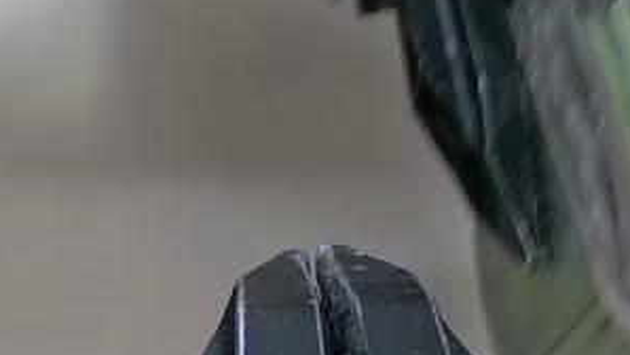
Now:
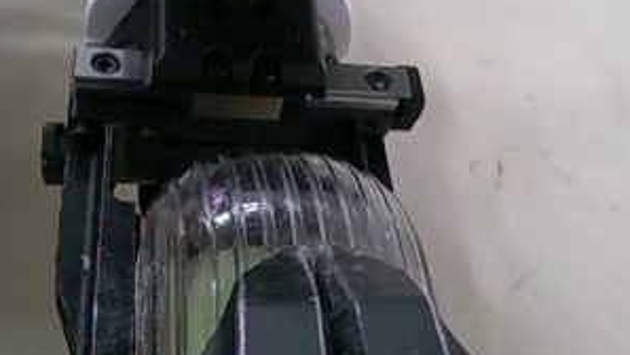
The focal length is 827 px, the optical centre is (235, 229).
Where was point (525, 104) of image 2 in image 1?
out of view
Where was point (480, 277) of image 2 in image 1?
out of view
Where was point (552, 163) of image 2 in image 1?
out of view
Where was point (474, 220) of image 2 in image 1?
out of view
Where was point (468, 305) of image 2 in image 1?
out of view
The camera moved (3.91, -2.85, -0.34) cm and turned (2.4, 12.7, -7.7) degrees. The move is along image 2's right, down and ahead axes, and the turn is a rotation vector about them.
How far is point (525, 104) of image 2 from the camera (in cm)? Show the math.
In image 1: out of view, so can't triangulate
Depth by eye ≈ 30.7 cm
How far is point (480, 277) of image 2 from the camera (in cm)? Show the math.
In image 1: out of view, so can't triangulate
Depth by eye ≈ 25.4 cm
